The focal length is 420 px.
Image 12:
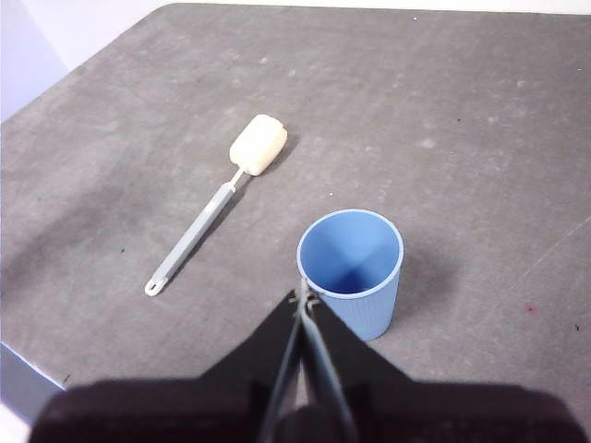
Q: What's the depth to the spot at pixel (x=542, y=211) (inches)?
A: 16.5
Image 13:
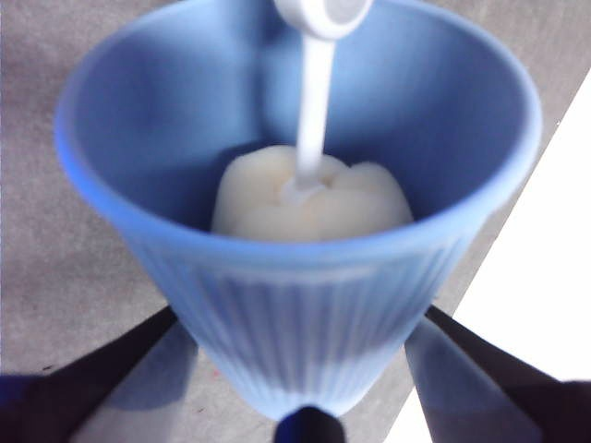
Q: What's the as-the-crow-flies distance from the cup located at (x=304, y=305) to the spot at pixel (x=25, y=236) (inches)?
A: 6.3
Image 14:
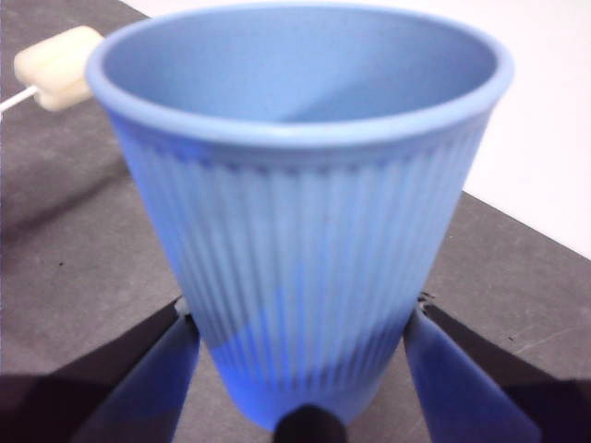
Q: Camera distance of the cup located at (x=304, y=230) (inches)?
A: 2.4
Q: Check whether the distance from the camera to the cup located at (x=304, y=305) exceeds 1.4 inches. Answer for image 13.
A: yes
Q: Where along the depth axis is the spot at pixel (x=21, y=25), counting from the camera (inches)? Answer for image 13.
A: 5.4
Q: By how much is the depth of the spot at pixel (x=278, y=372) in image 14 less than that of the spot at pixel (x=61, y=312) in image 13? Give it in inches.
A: 4.4
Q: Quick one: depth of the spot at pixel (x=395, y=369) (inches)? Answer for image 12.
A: 3.3
